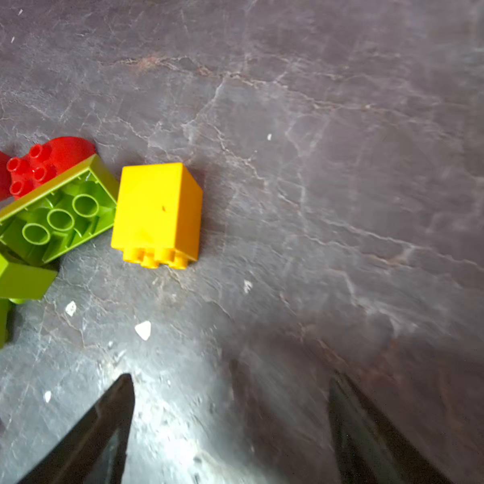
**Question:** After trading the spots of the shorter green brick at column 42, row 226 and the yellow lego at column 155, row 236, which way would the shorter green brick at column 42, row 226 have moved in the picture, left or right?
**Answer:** right

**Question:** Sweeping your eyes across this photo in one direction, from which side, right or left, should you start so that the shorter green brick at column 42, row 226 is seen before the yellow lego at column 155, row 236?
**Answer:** left

